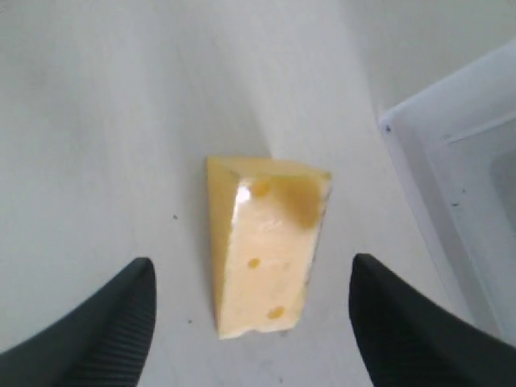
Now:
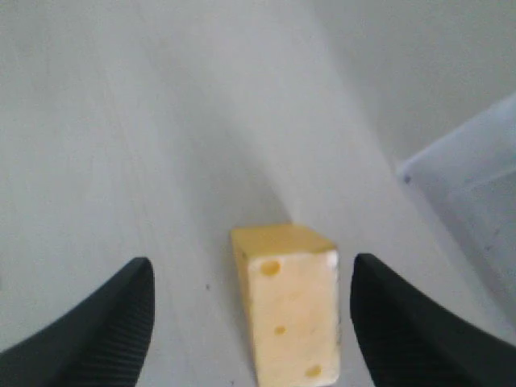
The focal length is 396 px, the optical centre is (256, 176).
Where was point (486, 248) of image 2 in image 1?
[453, 203]
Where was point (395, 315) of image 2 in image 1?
on the gripper
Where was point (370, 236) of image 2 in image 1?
[344, 182]
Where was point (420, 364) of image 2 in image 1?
on the gripper
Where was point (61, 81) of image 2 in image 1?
out of view
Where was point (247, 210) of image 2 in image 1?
[223, 140]
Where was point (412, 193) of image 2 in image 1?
[388, 145]
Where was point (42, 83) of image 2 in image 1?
out of view
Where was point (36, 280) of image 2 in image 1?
out of view
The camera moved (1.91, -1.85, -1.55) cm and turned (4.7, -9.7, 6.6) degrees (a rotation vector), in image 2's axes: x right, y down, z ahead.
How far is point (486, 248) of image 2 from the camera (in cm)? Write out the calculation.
In image 1: (453, 203)
Lens distortion: small
Without the rotation = (453, 203) rotated by (-4.7, 9.7, -6.6) degrees = (551, 211)
Shift in x = 551 - 486 = 65 px
Pixels from centre = 551 - 256 = 295 px
Depth = (focal length * move right - pixels from centre * move ahead) / shift = (396 * 1.91 - 295 * (-1.55)) / 65 = (756.36 - (-457.25)) / 65 = 1213.61 / 65 = 18.7 cm
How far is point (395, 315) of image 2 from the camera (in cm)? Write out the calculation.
In image 1: it moves with the camera, so can't triangulate
Depth by eye ≈ 8.8 cm
